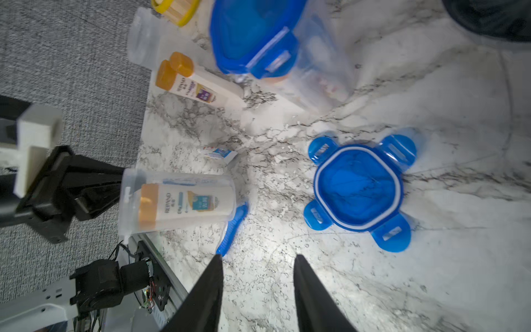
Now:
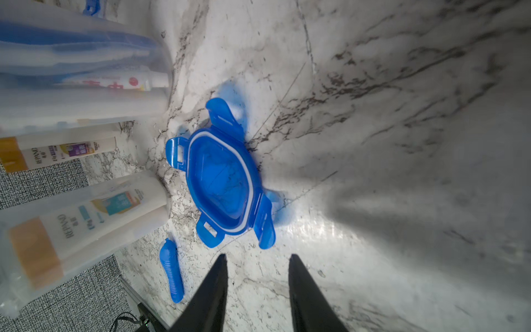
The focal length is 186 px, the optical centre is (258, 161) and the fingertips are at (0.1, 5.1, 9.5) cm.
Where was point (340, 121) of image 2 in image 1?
[506, 199]
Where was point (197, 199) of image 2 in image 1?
[317, 189]
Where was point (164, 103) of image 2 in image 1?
[324, 108]
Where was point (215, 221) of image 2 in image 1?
[330, 212]
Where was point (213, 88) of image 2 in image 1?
[390, 124]
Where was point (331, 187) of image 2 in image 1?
[473, 235]
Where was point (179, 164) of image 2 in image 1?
[315, 157]
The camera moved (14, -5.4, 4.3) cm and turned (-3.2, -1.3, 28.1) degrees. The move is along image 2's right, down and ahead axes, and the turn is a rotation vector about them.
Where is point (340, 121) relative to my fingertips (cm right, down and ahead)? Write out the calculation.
In image 1: (506, 199)
Lens distortion: small
Corrected for the turn = (506, 199) rotated by (3.2, 1.3, -28.1) degrees = (506, 63)
Disparity in x = 506 − 340 = 166 px
Pixels from centre = 506 − 258 = 248 px
Depth = (focal length × move right − pixels from centre × move ahead) ÷ disparity = (186 × 14 − 248 × 4.3) ÷ 166 = (2604 − 1066.4) ÷ 166 = 1537.6 ÷ 166 = 9.3 cm
Right of the camera ≈ 4.1 cm
Down from the camera ≈ -1.8 cm
Offset = (right, down, depth) − fingertips = (4.1, -1.8, 9.3) − (0.1, 5.1, 9.5) = (4.0, -6.9, -0.2) cm
Is that point where the fingertips would close? no
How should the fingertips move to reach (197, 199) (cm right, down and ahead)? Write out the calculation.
In image 1: (317, 189)
Lens distortion: small
Corrected for the turn = (317, 189) rotated by (3.2, 1.3, -28.1) degrees = (325, 147)
Disparity in x = 325 − 197 = 128 px
Pixels from centre = 325 − 258 = 67 px
Depth = (focal length × move right − pixels from centre × move ahead) ÷ disparity = (186 × 14 − 67 × 4.3) ÷ 128 = (2604 − 288.1) ÷ 128 = 2315.9 ÷ 128 = 18.1 cm
Right of the camera ≈ -6.0 cm
Down from the camera ≈ 3.5 cm
Offset = (right, down, depth) − fingertips = (-6.0, 3.5, 18.1) − (0.1, 5.1, 9.5) = (-6.1, -1.6, 8.6) cm
Is that point where the fingertips would close? no
